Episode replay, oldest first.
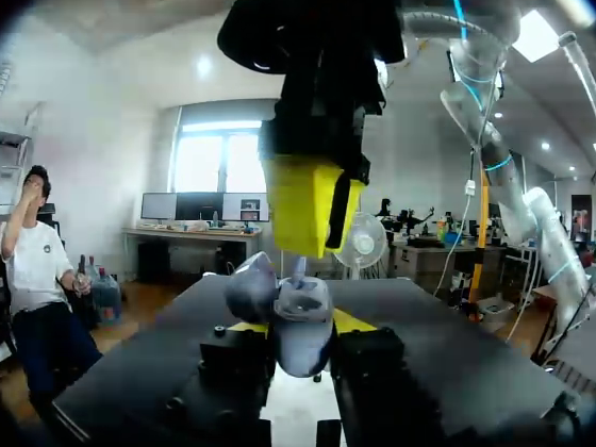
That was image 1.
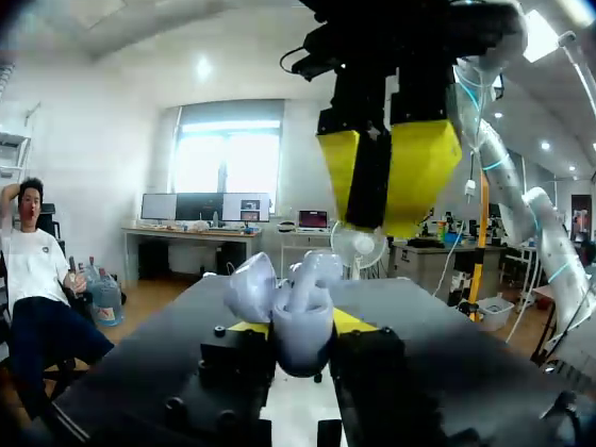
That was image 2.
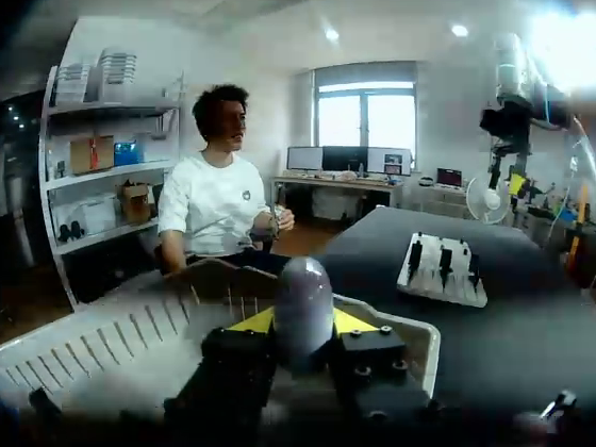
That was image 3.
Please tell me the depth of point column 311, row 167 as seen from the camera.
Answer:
It's about 307 cm away.
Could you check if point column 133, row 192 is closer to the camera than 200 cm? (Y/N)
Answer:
Y
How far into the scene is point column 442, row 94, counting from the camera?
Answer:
The camera is 216 cm from point column 442, row 94.
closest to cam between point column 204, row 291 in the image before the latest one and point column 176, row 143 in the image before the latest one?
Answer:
Point column 204, row 291 in the image before the latest one, I think.
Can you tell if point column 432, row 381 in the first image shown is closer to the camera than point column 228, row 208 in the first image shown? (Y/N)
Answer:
Y
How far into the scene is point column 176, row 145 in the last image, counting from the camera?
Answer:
Close to 147 cm.
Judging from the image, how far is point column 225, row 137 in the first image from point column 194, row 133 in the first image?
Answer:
Around 52 cm.
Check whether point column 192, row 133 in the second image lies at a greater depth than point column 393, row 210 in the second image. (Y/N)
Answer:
Y
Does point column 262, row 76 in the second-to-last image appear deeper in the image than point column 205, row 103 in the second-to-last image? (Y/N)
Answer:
N
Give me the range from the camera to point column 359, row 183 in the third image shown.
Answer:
231 cm from the camera.
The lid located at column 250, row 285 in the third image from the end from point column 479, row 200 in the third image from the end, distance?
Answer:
Best guess: 376 cm.
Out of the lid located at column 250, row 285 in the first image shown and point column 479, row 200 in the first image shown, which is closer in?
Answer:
It looks like the lid located at column 250, row 285 in the first image shown is nearer.
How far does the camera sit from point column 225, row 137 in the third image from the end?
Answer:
That's 291 cm.
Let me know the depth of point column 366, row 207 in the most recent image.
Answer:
About 257 cm.
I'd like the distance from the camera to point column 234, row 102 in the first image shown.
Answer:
Point column 234, row 102 in the first image shown sits about 278 cm away.
